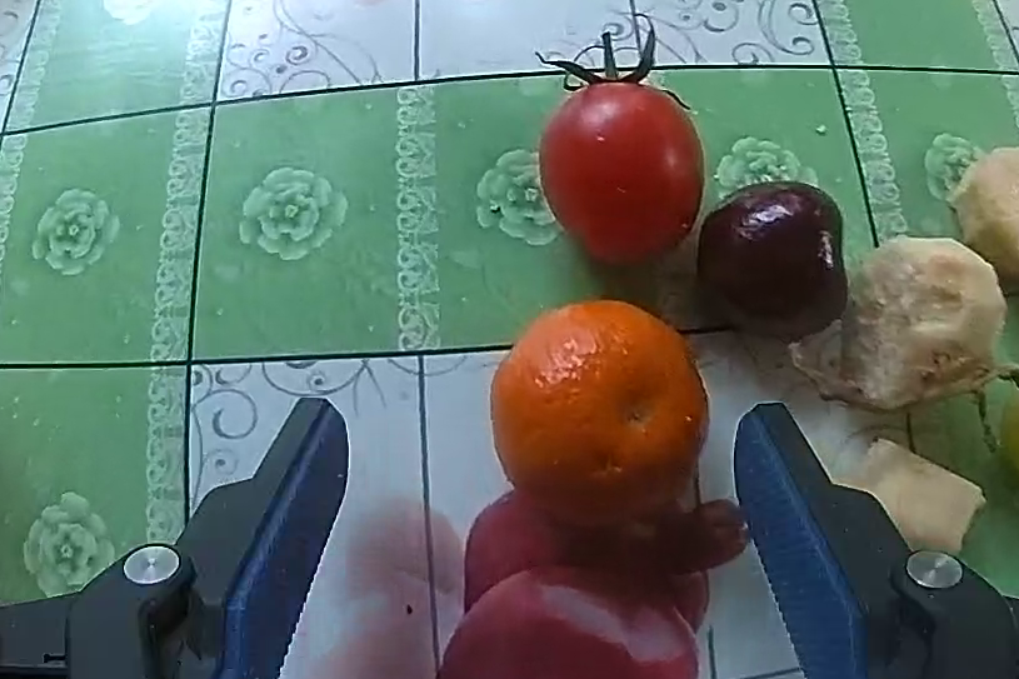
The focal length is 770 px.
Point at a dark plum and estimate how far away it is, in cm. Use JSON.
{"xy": [770, 251], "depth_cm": 13.1}
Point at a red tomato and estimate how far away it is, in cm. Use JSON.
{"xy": [622, 166], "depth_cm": 13.2}
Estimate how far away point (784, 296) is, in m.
0.131
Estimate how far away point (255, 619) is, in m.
0.074
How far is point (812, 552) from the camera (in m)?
0.084
